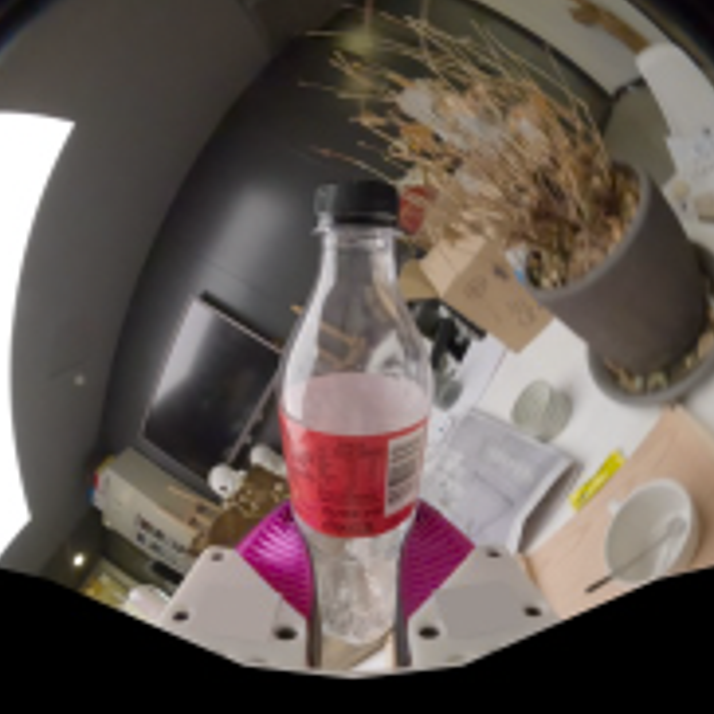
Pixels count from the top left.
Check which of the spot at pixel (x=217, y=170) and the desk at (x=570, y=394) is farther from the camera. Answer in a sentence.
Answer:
From the camera's viewpoint, the farther of the spot at pixel (x=217, y=170) and the desk at (x=570, y=394) is the spot at pixel (x=217, y=170).
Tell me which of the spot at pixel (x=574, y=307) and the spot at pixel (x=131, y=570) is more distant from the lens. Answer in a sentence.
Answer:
Between the spot at pixel (x=574, y=307) and the spot at pixel (x=131, y=570), the greater distance from the camera belongs to the spot at pixel (x=131, y=570).
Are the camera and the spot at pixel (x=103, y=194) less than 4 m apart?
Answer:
Yes.
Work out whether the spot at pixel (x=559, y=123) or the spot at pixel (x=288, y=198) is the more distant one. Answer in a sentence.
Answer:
Checking the spot at pixel (x=559, y=123) against the spot at pixel (x=288, y=198), the farther from the camera turns out to be the spot at pixel (x=288, y=198).
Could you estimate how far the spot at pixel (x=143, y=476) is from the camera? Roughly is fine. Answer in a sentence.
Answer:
The range from the camera to the spot at pixel (x=143, y=476) is 2.7 m.
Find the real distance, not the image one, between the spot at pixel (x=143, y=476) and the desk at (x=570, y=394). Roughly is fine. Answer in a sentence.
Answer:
The straight-line distance between the spot at pixel (x=143, y=476) and the desk at (x=570, y=394) is 3.5 m.
